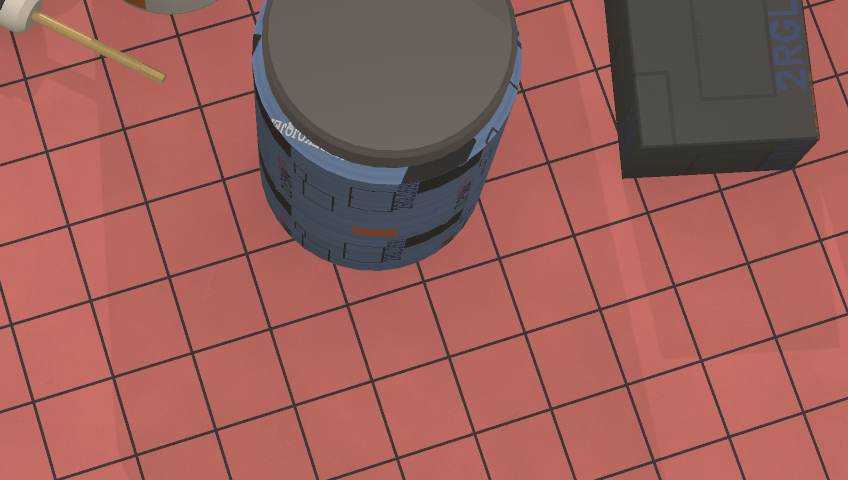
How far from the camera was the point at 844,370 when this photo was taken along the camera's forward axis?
74.1 centimetres

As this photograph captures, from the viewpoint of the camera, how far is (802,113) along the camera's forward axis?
71.8 cm

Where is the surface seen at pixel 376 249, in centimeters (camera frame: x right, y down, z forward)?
(-1.7, 0.3, 69.8)

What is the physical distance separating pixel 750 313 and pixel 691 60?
10.3cm

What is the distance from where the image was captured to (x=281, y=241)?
739 mm

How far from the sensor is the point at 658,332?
74.0cm

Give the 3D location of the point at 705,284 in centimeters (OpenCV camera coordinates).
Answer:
(11.1, 1.7, 74.6)

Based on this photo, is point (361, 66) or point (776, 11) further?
point (776, 11)

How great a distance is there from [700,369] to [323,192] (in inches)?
7.29

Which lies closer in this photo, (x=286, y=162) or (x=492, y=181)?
(x=286, y=162)

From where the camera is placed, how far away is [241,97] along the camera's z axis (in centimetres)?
75.2

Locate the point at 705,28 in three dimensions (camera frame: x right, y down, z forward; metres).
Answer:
(0.107, -0.081, 0.724)

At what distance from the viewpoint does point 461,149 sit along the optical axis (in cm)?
61.1

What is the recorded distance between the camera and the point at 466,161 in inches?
24.16

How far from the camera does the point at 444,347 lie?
2.405 ft

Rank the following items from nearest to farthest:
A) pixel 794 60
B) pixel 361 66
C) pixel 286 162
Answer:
pixel 361 66, pixel 286 162, pixel 794 60

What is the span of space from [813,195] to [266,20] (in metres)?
0.264

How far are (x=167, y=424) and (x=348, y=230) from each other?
11.1 centimetres

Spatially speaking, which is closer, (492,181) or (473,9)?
(473,9)

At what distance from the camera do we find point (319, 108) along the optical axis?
593mm

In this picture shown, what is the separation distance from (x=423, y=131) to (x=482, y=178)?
0.087 meters

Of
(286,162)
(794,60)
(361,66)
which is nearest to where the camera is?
(361,66)

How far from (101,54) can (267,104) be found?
0.152m
